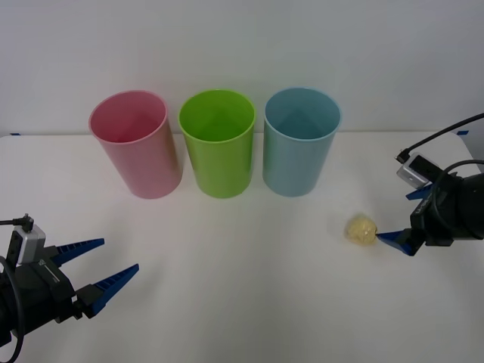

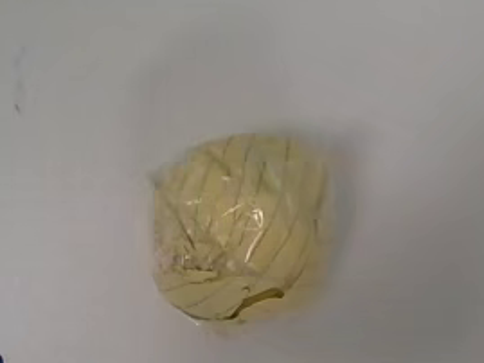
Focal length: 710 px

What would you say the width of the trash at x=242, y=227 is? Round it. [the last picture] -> 6 centimeters
